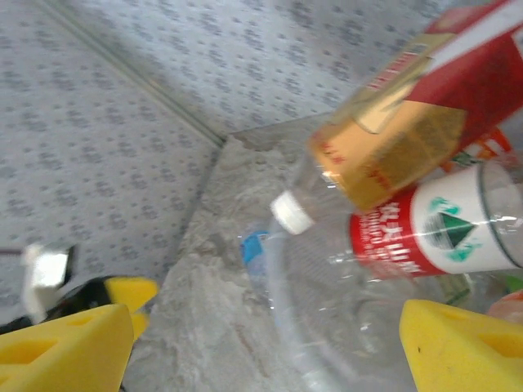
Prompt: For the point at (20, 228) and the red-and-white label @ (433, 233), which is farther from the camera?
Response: the point at (20, 228)

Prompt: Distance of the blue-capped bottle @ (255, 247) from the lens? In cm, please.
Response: about 55.9cm

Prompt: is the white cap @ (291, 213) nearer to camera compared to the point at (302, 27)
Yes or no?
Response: yes

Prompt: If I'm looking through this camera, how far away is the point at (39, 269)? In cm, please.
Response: about 31.0cm

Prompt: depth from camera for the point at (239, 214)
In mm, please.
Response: about 750mm

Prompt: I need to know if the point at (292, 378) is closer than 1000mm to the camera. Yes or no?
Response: yes

